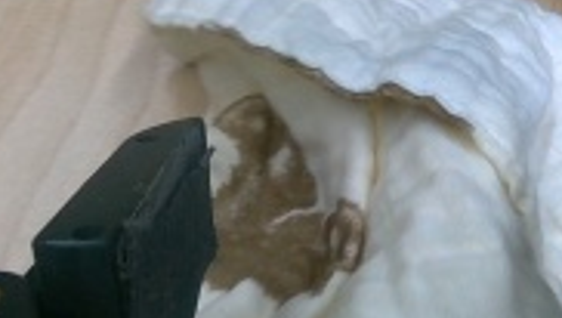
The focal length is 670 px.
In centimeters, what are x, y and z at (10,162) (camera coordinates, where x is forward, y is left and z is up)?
(16.6, 6.3, -0.1)

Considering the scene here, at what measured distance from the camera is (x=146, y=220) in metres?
0.076

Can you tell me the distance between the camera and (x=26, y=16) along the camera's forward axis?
18.6cm

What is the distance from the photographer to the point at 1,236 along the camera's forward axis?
157 millimetres

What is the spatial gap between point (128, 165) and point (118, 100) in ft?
0.289

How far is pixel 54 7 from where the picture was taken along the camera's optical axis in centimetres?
18.7

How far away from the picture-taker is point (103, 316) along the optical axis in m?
0.072

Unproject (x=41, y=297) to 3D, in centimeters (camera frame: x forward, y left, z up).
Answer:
(7.3, 2.5, -1.5)

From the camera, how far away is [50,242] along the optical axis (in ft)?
0.235

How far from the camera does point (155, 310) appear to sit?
0.079 m

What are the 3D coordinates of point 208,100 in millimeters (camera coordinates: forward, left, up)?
(170, 17, 14)

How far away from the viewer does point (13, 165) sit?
0.165 meters

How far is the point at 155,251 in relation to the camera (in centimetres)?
7.9
